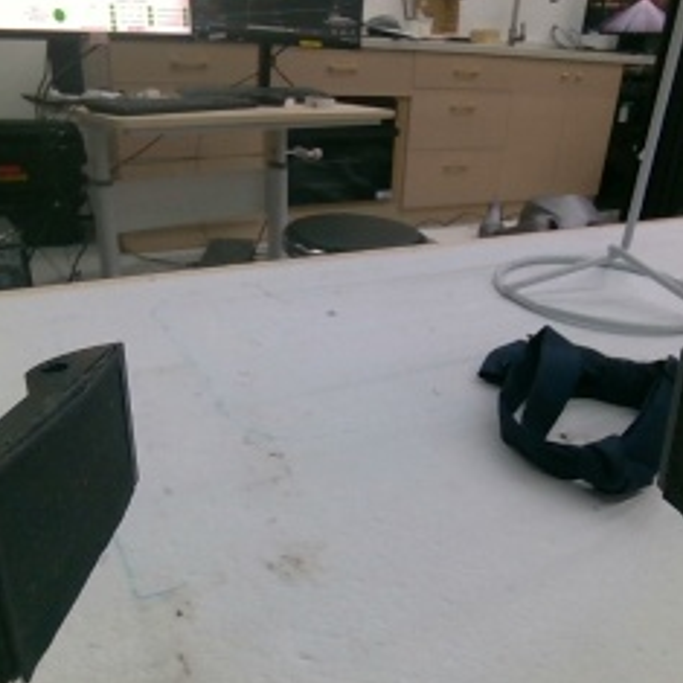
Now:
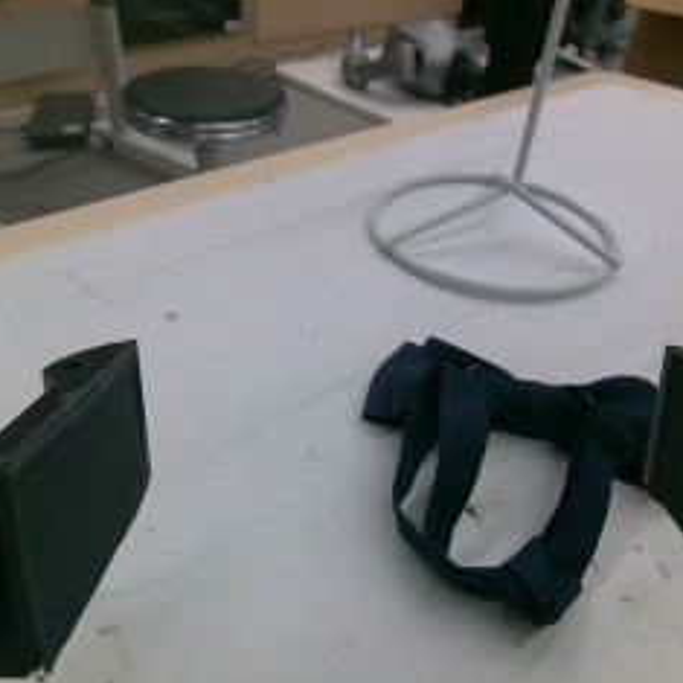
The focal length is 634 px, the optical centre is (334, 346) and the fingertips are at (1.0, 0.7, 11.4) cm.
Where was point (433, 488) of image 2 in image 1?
[530, 400]
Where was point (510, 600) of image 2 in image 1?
[589, 469]
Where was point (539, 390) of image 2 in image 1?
[628, 363]
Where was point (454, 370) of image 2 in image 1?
[554, 337]
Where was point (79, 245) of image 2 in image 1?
[264, 272]
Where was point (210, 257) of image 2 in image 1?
[364, 286]
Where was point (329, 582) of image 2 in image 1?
[442, 456]
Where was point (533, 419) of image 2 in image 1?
[621, 385]
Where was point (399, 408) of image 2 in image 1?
[508, 361]
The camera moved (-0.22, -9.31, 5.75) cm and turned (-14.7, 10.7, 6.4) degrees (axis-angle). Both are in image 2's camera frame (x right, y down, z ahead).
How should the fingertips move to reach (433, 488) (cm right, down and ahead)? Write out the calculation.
In image 1: (530, 400)
Lens distortion: small
With the camera's turn undone = (530, 400) rotated by (14.7, -10.7, -6.4) degrees = (403, 222)
Disparity in y = 222 - 488 = -266 px
Pixels from centre = 222 - 346 = -124 px
Depth = (focal length × move down - pixels from centre × move ahead) / disparity = (634 × (-9.31) - (-124) × 5.75) / (-266) = (-5902.54 - (-713)) / (-266) = -5189.54 / (-266) = 19.5 cm
Right of the camera = (x - centre x) × depth / focal length = (433 - 334) × 19.5 / 634 = 3.0 cm
Down from the camera = (y - centre y) × depth / focal length = (488 - 346) × 19.5 / 634 = 4.4 cm
Offset = (right, down, depth) - fingertips = (3.0, 4.4, 19.5) - (1.0, 0.7, 11.4) = (2.0, 3.7, 8.1) cm
Between the fingers? no
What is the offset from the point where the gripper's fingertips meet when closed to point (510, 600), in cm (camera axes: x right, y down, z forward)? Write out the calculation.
In image 1: (589, 469)
Lens distortion: small
With the camera's turn undone = (589, 469) rotated by (14.7, -10.7, -6.4) degrees = (460, 282)
Disparity in y = 282 - 600 = -318 px
Pixels from centre = 282 - 346 = -64 px
Depth = (focal length × move down - pixels from centre × move ahead) / disparity = (634 × (-9.31) - (-64) × 5.75) / (-318) = (-5902.54 - (-368)) / (-318) = -5534.54 / (-318) = 17.4 cm
Right of the camera = (x - centre x) × depth / focal length = (510 - 334) × 17.4 / 634 = 4.8 cm
Down from the camera = (y - centre y) × depth / focal length = (600 - 346) × 17.4 / 634 = 7.0 cm
Offset = (right, down, depth) - fingertips = (4.8, 7.0, 17.4) - (1.0, 0.7, 11.4) = (3.8, 6.3, 6.0) cm
Between the fingers? no
